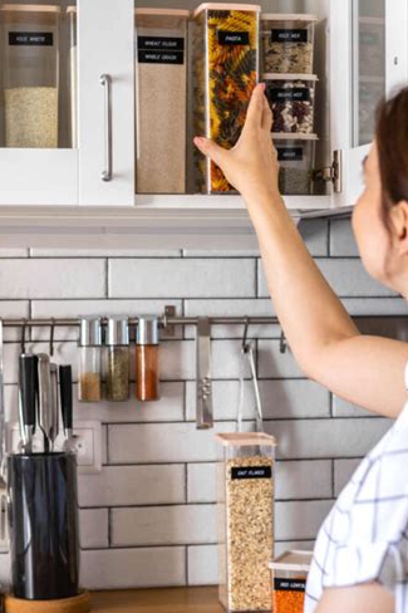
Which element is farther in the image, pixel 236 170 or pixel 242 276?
pixel 242 276

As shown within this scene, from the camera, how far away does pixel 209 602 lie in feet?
7.34

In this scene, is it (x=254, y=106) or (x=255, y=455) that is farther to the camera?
(x=255, y=455)

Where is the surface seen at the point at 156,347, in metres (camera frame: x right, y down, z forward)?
(-0.09, 0.08, 2.28)

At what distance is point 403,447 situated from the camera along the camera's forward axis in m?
1.10

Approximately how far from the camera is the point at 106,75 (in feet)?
6.40

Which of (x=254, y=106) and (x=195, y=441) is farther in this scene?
(x=195, y=441)

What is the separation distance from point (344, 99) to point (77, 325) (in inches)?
25.9

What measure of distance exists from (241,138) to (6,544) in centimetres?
93

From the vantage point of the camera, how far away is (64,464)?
212 cm

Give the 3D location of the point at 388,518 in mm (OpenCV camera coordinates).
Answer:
(162, 185, 1072)

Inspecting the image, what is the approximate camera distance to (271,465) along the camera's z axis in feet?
7.10

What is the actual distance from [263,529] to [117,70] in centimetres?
84

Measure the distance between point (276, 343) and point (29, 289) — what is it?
1.61 feet

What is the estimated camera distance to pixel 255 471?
2159mm

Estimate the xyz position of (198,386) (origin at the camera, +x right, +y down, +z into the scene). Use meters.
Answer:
(-0.01, 0.15, 2.33)

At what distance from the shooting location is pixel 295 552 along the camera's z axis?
87.1 inches

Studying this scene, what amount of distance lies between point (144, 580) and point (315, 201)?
0.80 m

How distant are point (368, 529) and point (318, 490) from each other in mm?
1325

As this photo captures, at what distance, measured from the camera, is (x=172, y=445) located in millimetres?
2341

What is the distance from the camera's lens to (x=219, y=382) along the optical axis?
237 centimetres
